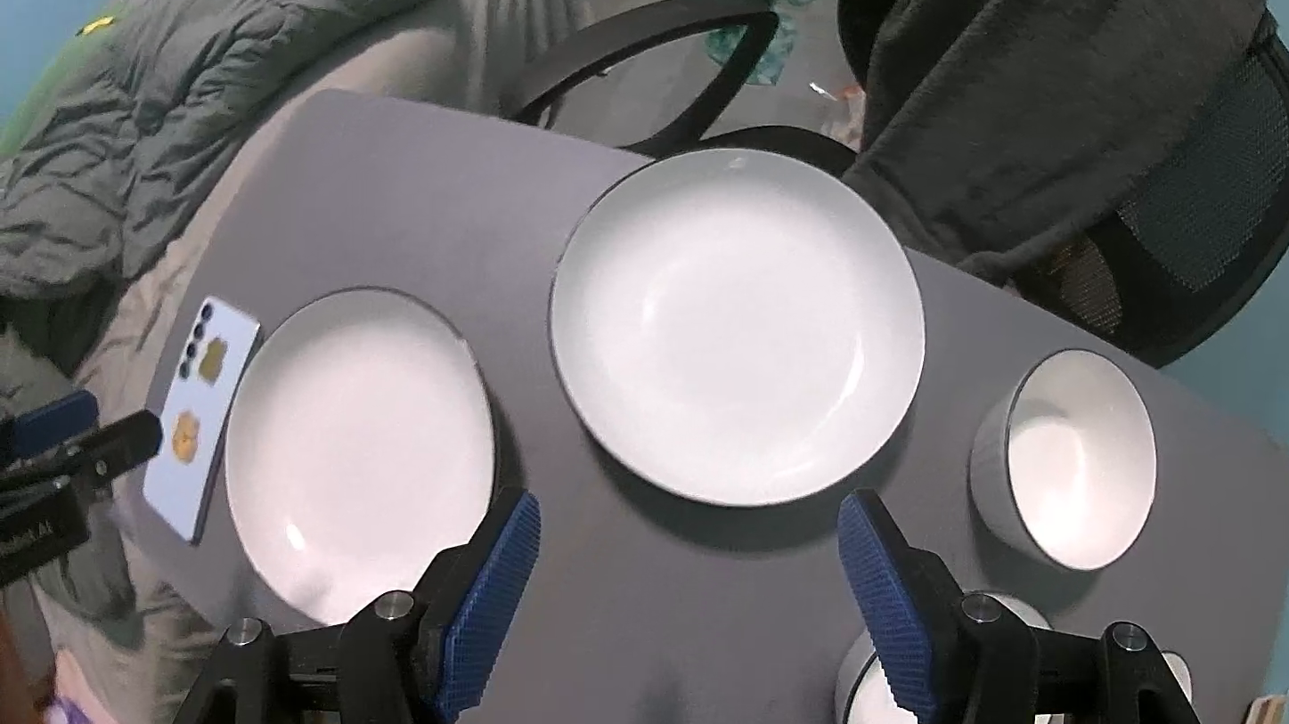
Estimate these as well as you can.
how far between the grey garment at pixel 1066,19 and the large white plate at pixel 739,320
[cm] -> Straight line: 34.6 centimetres.
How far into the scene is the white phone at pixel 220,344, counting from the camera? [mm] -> It's roughly 253 millimetres from the lens.
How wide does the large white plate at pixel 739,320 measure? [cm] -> 16.8 centimetres, roughly.
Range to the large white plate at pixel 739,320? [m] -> 0.263 metres, roughly.
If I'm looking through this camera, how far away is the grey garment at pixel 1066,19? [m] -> It's 0.276 metres away.
